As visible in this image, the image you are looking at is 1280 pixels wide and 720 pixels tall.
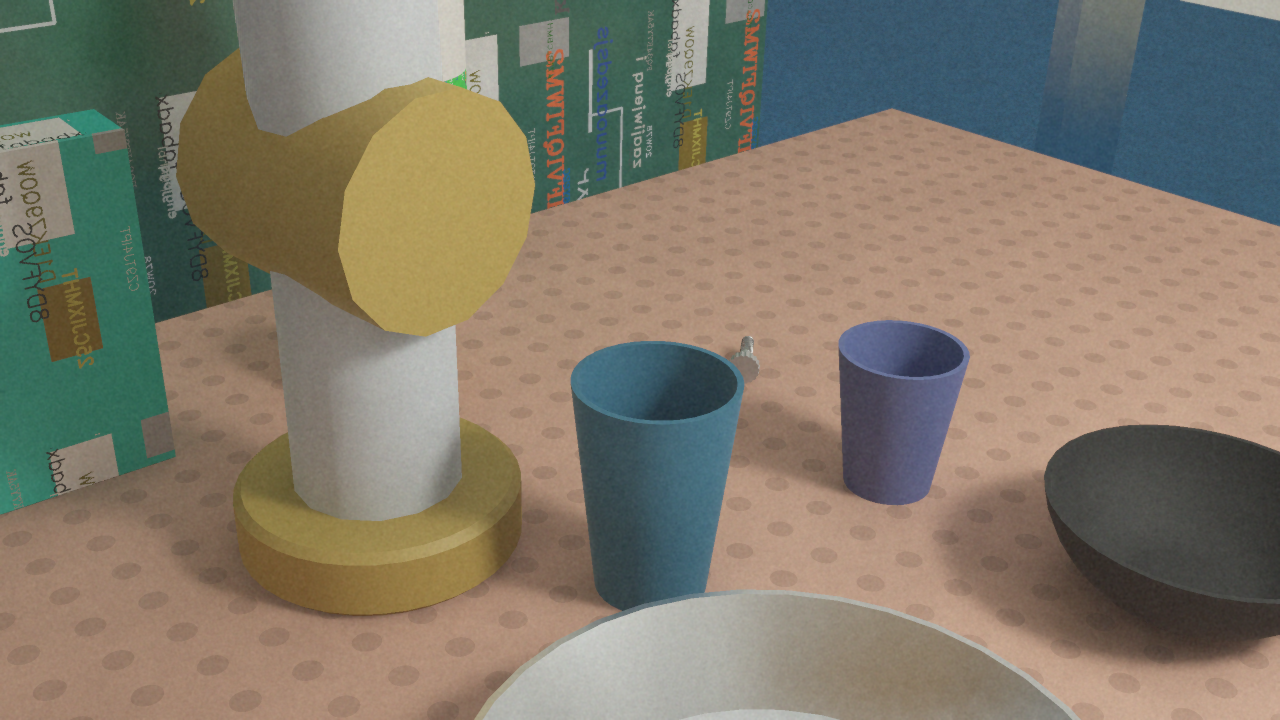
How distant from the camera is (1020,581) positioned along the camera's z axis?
2.138 feet

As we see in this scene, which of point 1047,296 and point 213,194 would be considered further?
point 1047,296

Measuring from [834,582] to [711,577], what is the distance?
5.9 centimetres

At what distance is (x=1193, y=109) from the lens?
3.74m

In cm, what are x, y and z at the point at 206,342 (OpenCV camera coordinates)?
(-27.1, -1.1, 85.1)

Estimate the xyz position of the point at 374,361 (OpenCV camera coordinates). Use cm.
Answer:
(-11.4, 0.1, 58.5)

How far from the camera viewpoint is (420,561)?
23.84 inches

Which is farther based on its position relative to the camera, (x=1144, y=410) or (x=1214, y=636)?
(x=1144, y=410)

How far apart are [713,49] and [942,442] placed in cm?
78.2

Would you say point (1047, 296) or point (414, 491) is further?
point (1047, 296)

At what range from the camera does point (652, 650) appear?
1.819 feet

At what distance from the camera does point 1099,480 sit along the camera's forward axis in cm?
68.1

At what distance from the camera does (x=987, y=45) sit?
4.29 m

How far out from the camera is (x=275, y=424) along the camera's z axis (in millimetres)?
764

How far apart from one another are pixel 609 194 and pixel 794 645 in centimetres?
59.6

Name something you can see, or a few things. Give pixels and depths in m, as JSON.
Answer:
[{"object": "bowl", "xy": [1174, 526], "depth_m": 0.681}, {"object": "bolt", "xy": [746, 360], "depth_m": 0.813}]

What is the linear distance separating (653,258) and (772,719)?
482 mm

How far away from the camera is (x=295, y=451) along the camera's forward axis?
626 mm
